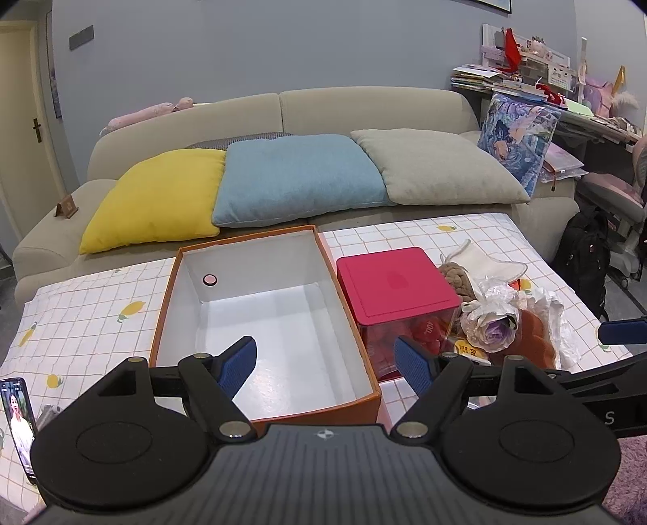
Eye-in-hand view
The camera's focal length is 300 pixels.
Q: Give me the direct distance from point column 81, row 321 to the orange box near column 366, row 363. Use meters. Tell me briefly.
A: Just about 0.565 metres.
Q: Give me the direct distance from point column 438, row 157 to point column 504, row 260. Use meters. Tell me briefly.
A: Just about 0.351 metres.
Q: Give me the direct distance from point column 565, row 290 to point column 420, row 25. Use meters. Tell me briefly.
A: Just about 1.475 metres.
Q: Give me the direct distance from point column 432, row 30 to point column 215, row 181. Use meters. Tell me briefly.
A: Just about 1.410 metres.
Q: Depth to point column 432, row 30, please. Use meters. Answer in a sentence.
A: Point column 432, row 30 sits about 1.146 metres away.
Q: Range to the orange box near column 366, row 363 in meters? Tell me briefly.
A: Approximately 0.254 metres.
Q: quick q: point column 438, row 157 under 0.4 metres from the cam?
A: no
